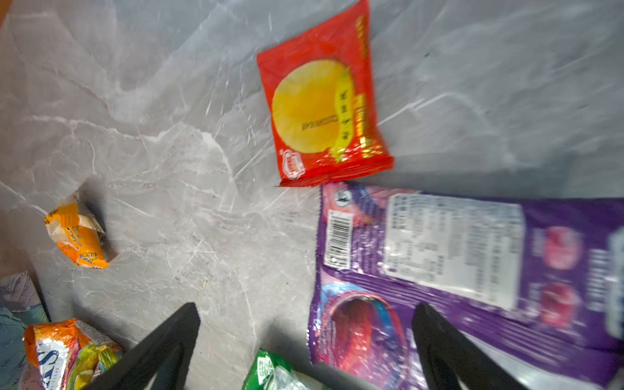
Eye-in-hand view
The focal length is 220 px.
Taking horizontal pixel position as a number rising toward the right, does the red packet at <315, 71> score lower than the magenta pouch?
a. no b. yes
b
Do you disagree or agree: the gripper isn't to the left of the magenta pouch in the wrist camera image.
a. agree b. disagree
b
Suppose something hits the small orange packet at <72, 225> on the side opposite the green packet at <271, 374>. Does the small orange packet at <72, 225> move left or right in the image?
a. right b. left
a
In top-left-origin pixel coordinates, would checking whether the y of the green packet at <271, 374> is below the y of the magenta pouch numerically return true?
a. yes b. no
b
Suppose something hits the small orange packet at <72, 225> on the side opposite the green packet at <271, 374>. Does the small orange packet at <72, 225> move right or left in the image?
a. right b. left
a
